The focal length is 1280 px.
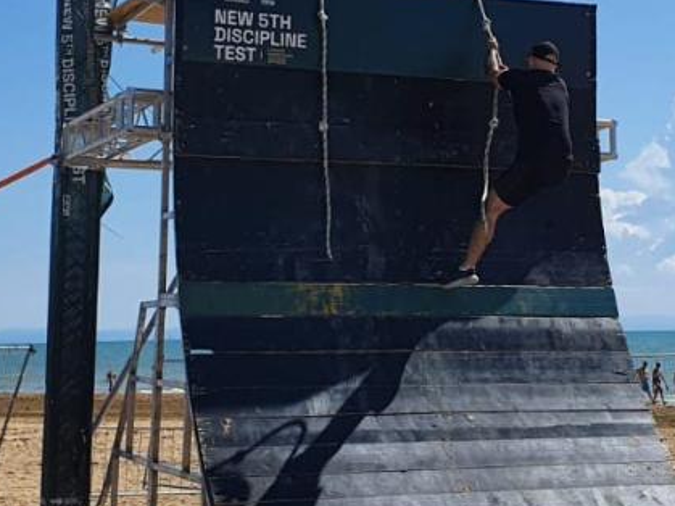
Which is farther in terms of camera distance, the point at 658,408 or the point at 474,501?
the point at 658,408

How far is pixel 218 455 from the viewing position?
7.31m

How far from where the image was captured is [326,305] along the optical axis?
8.30 meters

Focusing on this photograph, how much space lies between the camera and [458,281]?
8.59 meters

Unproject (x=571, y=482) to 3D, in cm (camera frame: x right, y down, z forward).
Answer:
(148, 145, 813)

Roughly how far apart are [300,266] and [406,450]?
1406 millimetres

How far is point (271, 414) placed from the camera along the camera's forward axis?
765cm

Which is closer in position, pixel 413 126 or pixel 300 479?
pixel 300 479

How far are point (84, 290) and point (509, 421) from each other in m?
3.95

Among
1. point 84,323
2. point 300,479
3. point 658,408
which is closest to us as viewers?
point 300,479

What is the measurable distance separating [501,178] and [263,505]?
10.4ft

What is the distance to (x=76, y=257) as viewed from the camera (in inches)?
413

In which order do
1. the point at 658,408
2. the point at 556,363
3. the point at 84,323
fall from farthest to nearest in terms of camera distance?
the point at 658,408 > the point at 84,323 > the point at 556,363

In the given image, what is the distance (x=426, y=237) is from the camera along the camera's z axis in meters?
8.91

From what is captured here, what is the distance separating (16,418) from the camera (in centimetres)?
3479

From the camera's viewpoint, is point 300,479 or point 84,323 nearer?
point 300,479

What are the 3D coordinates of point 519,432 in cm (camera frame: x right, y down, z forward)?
(117, 116, 827)

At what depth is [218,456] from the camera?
730 cm

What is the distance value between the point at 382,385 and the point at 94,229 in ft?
11.7

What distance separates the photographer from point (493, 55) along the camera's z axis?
9.15 meters

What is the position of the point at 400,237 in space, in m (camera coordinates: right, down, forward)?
(0.43, -0.11, 8.82)

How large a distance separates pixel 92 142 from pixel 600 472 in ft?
14.3

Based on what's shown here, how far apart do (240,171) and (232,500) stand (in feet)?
7.68
